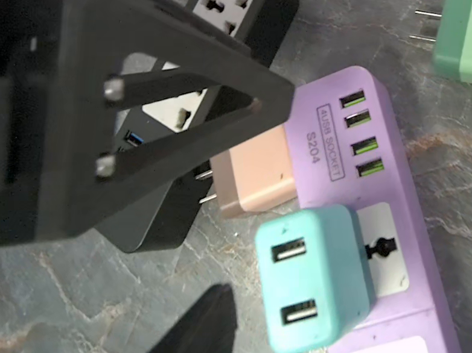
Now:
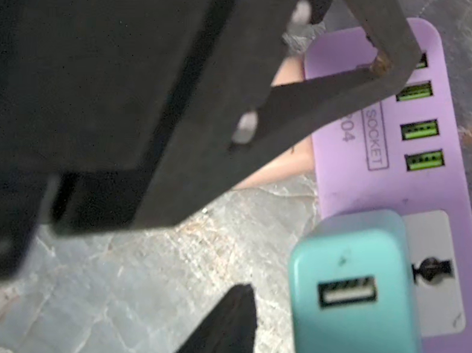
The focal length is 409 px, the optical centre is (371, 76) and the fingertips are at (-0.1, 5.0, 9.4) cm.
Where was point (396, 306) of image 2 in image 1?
[317, 254]
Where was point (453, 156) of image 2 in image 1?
[389, 162]
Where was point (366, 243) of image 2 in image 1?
[298, 218]
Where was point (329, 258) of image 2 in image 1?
[276, 230]
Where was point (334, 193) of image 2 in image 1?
[310, 201]
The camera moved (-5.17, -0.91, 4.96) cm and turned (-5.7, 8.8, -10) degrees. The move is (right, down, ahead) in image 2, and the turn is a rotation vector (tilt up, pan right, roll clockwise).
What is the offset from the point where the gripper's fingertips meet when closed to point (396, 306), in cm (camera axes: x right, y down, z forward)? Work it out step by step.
Match in image 1: (317, 254)
Lens distortion: small
Without the rotation = (317, 254) rotated by (5.7, -8.8, 10) degrees = (228, 196)
Parallax in x = 228 - 396 = -168 px
Pixels from centre = 228 - 371 = -143 px
Depth = (focal length * move right - pixels from centre * move ahead) / parallax = (409 * (-5.17) - (-143) * 4.96) / (-168) = (-2114.53 - (-709.28)) / (-168) = -1405.25 / (-168) = 8.4 cm
Right of the camera ~ 0.5 cm
Down from the camera ~ 4.4 cm
From the fingertips = (right, down, depth) - fingertips = (0.5, 4.4, 8.4) - (-0.1, 5.0, 9.4) = (0.6, -0.6, -1.0) cm
Between the fingers? maybe
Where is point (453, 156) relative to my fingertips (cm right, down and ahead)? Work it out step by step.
Match in image 1: (389, 162)
Lens distortion: small
Without the rotation = (389, 162) rotated by (5.7, -8.8, 10) degrees = (315, 117)
Parallax in x = 315 - 453 = -138 px
Pixels from centre = 315 - 371 = -56 px
Depth = (focal length * move right - pixels from centre * move ahead) / parallax = (409 * (-5.17) - (-56) * 4.96) / (-138) = (-2114.53 - (-277.76)) / (-138) = -1836.77 / (-138) = 13.3 cm
Right of the camera ~ 2.7 cm
Down from the camera ~ 2.4 cm
From the fingertips = (right, down, depth) - fingertips = (2.7, 2.4, 13.3) - (-0.1, 5.0, 9.4) = (2.8, -2.6, 3.9) cm
Between the fingers? no
